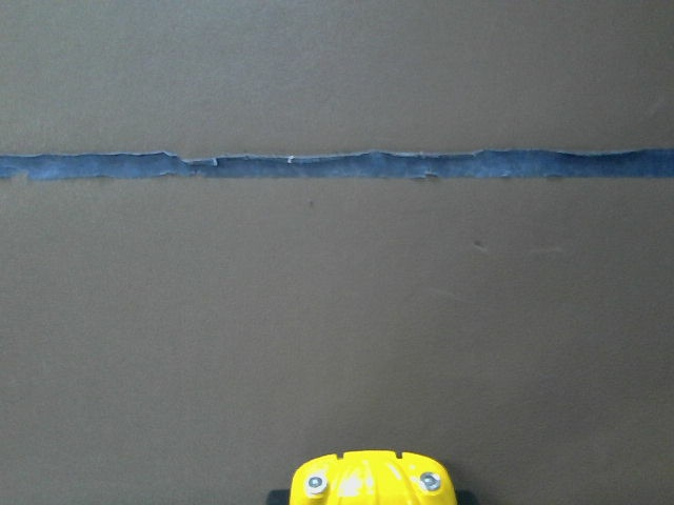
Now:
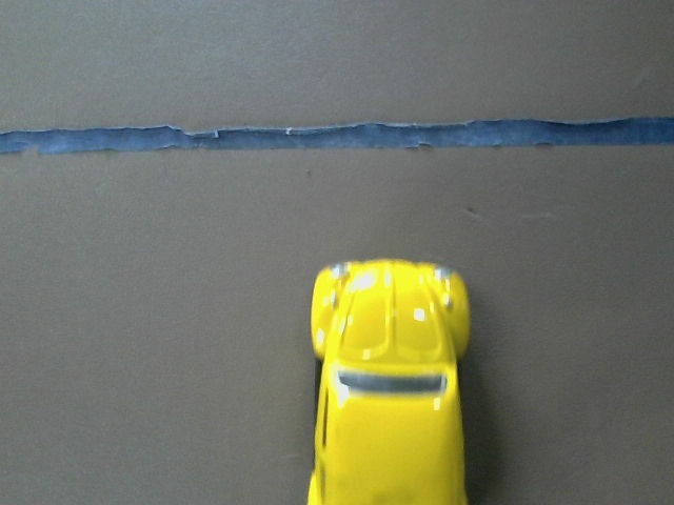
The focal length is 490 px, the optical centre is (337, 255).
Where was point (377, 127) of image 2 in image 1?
[382, 156]
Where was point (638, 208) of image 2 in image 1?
[650, 244]
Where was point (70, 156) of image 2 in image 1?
[61, 182]
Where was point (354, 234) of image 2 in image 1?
[358, 267]
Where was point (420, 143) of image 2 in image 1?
[427, 173]
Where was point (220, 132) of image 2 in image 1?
[219, 159]
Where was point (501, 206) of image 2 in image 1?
[510, 240]
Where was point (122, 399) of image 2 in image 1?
[118, 437]
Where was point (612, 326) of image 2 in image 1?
[622, 365]
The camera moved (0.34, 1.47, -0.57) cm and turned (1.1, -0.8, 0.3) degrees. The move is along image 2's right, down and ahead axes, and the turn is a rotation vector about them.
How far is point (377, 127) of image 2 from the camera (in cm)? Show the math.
Match in image 1: (382, 156)
Lens distortion: small
Corrected for the turn = (382, 156) rotated by (-1.1, 0.8, -0.3) degrees = (388, 165)
Shift in y = 165 - 127 = 38 px
Pixels from centre = 165 - 255 = -90 px
Depth = (focal length × move down - pixels from centre × move ahead) / shift = (490 × 1.47 - (-90) × (-0.57)) / 38 = (720.3 - 51.3) / 38 = 669 / 38 = 17.6 cm
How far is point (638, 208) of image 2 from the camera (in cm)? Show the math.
Match in image 1: (650, 244)
Lens distortion: small
Corrected for the turn = (650, 244) rotated by (-1.1, 0.8, -0.3) degrees = (660, 252)
Shift in y = 252 - 208 = 44 px
Pixels from centre = 252 - 255 = -3 px
Depth = (focal length × move down - pixels from centre × move ahead) / shift = (490 × 1.47 - (-3) × (-0.57)) / 44 = (720.3 - 1.71) / 44 = 718.59 / 44 = 16.3 cm
